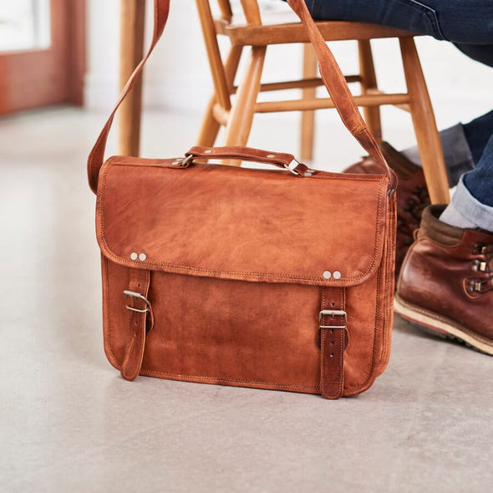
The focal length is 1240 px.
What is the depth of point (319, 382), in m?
1.876
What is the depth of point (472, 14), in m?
2.073
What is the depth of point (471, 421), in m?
1.826
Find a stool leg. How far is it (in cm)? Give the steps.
Pixel: (424, 126)
Opposite edges: (406, 38), (441, 203)
Span in the image = √((441 − 406)² + (203 − 38)²) = 169 px
Actual span ≈ 30.9 cm
Depth = focal length × actual span / span in the image = 1240 × 30.9 / 169 = 226.7 cm
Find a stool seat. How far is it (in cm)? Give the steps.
Pixel: (300, 33)
Opposite edges: (218, 33), (415, 34)
Span in the image = √((415 − 218)² + (34 − 33)²) = 197 px
Actual span ≈ 34.4 cm
Depth = focal length × actual span / span in the image = 1240 × 34.4 / 197 = 216.5 cm
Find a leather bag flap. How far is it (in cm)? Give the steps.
Pixel: (241, 221)
Opposite edges: (99, 211), (384, 234)
Span in the image = √((384 − 99)² + (234 − 211)²) = 286 px
Actual span ≈ 42.5 cm
Depth = focal length × actual span / span in the image = 1240 × 42.5 / 286 = 184.3 cm
